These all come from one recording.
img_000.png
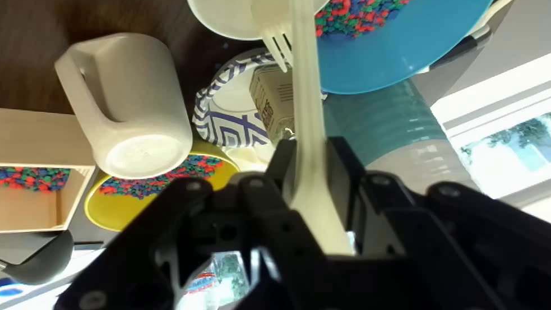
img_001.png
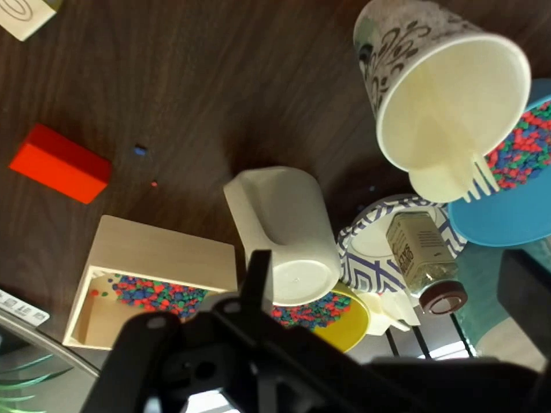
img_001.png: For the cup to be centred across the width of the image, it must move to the left.
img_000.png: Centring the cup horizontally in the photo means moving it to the right.
